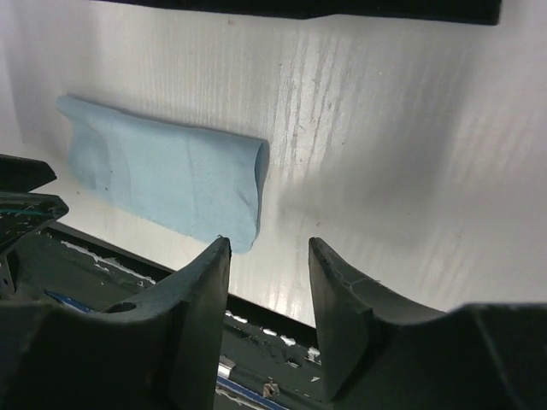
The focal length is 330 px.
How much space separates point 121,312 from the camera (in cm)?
6.9

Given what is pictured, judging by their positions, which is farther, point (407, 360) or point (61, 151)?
point (61, 151)

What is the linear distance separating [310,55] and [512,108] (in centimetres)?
8.0

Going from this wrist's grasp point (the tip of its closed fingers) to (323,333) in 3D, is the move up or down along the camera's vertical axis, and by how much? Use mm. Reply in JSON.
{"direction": "down", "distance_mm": 25}

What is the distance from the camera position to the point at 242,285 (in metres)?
0.203

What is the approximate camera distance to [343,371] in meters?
0.080

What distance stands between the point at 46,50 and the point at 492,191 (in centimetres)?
25.4

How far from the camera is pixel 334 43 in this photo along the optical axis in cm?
13.6

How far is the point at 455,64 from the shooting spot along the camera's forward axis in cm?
12.2

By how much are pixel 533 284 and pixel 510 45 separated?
0.094 m

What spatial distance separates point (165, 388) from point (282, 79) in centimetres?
12.9

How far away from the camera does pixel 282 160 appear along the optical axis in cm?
16.3

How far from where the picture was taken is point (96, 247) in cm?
25.1

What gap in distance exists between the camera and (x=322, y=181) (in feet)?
0.521

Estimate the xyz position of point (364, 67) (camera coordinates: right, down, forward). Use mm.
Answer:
(37, -57, 135)

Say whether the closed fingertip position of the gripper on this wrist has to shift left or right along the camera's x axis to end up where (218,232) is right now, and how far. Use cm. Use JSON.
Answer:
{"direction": "left", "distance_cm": 3.0}

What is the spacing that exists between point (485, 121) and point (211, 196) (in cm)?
13.3

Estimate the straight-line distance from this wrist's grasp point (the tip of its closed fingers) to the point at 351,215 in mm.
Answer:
42

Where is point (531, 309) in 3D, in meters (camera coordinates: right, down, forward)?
(0.027, 0.011, 0.034)

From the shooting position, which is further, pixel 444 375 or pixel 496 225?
pixel 496 225

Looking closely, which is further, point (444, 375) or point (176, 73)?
point (176, 73)

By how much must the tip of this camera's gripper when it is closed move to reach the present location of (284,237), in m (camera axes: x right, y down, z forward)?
(0.008, 0.000, 0.029)

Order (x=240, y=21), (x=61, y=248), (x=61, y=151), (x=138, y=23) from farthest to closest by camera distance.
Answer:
(x=61, y=248) > (x=61, y=151) > (x=138, y=23) > (x=240, y=21)

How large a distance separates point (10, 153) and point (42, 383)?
11.44 inches

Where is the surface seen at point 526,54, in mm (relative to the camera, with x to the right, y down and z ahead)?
(87, -52, 113)

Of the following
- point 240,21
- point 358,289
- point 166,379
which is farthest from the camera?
point 240,21

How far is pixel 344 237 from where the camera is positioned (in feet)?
0.538
